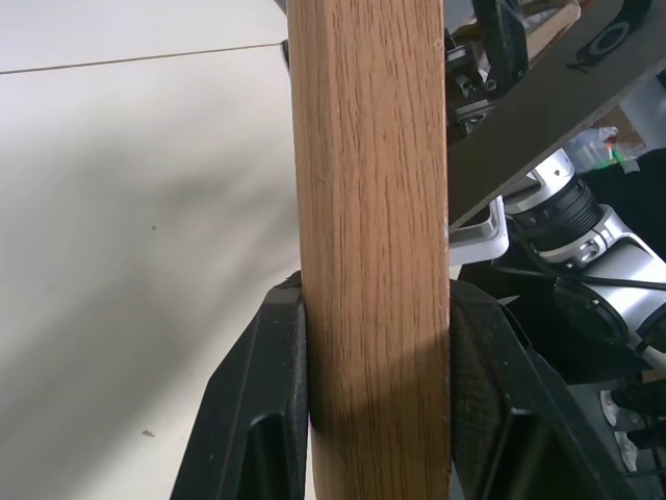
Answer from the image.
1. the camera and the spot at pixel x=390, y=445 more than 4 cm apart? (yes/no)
Yes
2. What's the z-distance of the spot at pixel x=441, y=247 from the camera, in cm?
7.7 cm
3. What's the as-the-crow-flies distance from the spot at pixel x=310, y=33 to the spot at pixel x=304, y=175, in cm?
2.9 cm
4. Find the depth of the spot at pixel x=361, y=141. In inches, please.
3.1 in
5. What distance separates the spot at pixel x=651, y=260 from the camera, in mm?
307 mm
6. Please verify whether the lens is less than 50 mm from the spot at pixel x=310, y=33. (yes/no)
No
